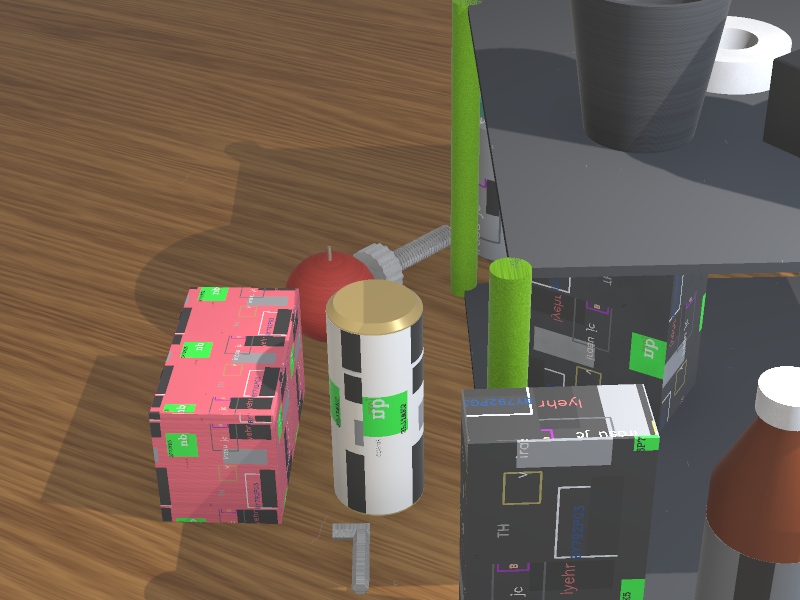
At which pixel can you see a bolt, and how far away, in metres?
(403, 256), 1.046 metres

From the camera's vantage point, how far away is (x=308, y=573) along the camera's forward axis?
0.806m

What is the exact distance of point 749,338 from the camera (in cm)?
98.5

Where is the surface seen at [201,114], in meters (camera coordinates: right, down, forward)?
(-0.178, -0.167, 1.309)

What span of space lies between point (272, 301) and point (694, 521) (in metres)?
0.284

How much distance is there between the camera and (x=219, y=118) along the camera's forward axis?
1.301 meters

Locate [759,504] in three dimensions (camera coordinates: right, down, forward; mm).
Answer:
(158, 90, 639)

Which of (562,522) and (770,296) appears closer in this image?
(562,522)

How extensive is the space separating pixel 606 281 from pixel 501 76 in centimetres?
13.6

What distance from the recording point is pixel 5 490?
87.0cm

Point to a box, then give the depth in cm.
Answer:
[229, 406], 80.4 cm

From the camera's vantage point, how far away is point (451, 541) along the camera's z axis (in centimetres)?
82.6

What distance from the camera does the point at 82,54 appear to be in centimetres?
142.9

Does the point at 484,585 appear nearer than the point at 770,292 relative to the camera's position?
Yes

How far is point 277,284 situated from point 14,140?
0.346 metres

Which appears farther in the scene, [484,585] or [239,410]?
[239,410]

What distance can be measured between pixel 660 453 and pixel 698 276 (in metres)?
0.110

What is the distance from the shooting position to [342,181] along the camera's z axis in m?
1.197

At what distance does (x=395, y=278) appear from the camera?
1.026 meters
